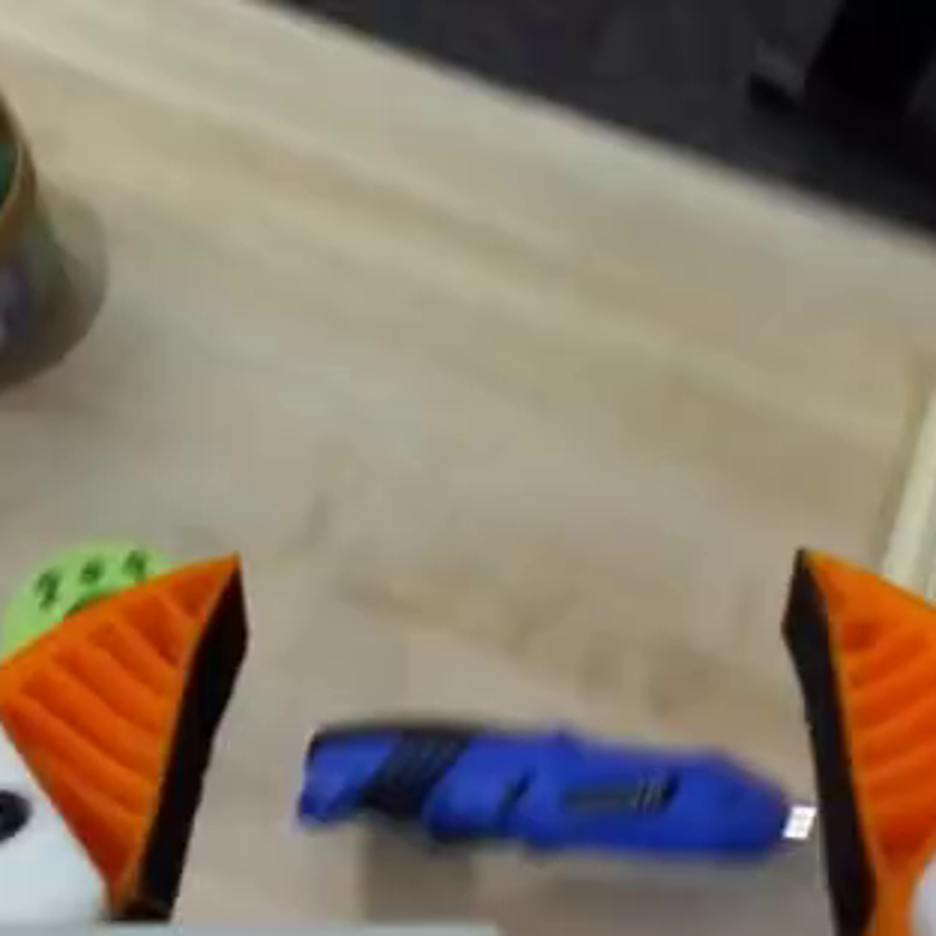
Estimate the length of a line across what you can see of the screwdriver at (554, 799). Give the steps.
Real span ≈ 4.9 cm
Opposite edges: (551, 851), (559, 732)
Span in the image = sqrt((559 - 551)^2 + (851 - 732)^2) = 119 px
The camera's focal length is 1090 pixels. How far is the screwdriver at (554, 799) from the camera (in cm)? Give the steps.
Depth = focal length * real span / span in the image = 1090 * 4.9 / 119 = 44.9 cm
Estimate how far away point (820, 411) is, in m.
0.560
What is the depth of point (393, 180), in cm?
59.6
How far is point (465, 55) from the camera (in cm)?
155.9
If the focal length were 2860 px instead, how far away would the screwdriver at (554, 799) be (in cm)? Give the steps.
Depth = focal length * real span / span in the image = 2860 * 4.9 / 119 = 117.8 cm
